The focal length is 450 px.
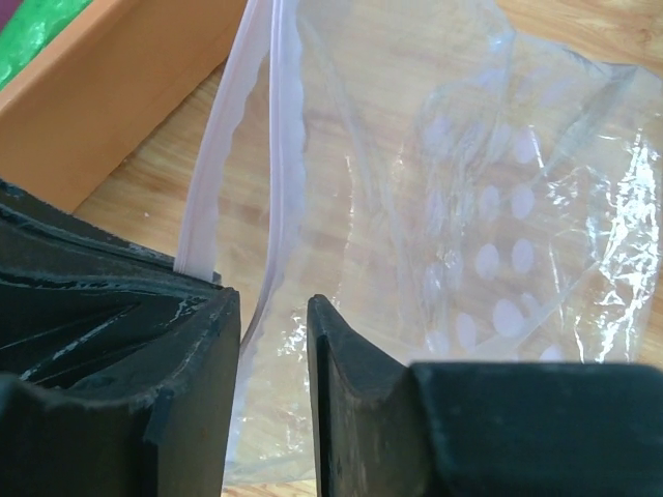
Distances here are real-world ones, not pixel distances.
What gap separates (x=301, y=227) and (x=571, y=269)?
0.214 meters

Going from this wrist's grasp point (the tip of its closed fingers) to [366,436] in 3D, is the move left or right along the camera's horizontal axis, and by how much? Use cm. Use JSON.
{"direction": "right", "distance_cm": 2.4}

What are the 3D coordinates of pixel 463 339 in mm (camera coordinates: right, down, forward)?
(101, 70, 355)

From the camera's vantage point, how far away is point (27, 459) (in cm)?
3.5

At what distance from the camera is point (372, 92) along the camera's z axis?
374mm

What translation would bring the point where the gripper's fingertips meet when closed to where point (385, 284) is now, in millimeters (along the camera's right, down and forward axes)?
(62, 11, 209)

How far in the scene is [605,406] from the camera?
3.4cm

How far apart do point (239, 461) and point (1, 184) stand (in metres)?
0.292

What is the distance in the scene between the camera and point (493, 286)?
1.182 ft

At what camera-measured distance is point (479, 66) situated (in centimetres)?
38.0

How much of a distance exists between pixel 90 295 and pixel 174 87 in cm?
23.9

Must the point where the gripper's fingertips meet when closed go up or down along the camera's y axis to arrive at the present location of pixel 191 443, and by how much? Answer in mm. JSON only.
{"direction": "down", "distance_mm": 19}

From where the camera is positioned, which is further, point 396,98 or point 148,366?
point 396,98

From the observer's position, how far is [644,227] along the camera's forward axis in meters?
0.371

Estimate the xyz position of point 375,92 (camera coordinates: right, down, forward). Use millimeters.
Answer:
(36, -130, 374)

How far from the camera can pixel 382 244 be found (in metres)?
0.360

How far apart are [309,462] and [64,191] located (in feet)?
0.887

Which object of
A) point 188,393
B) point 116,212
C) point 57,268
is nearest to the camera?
point 188,393

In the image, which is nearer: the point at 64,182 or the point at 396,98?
the point at 64,182

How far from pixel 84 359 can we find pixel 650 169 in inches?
16.62

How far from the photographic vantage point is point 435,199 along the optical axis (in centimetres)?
36.6

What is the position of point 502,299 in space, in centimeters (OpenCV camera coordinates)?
(13.3, 4.0, 36.0)

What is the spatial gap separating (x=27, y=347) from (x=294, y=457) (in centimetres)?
26.8

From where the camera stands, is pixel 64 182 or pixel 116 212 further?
pixel 116 212

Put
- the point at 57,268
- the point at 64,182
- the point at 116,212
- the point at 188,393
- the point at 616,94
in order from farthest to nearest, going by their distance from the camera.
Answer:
the point at 616,94 > the point at 116,212 > the point at 64,182 > the point at 57,268 > the point at 188,393

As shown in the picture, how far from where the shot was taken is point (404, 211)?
1.194 ft

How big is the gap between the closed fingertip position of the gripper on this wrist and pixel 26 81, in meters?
0.160
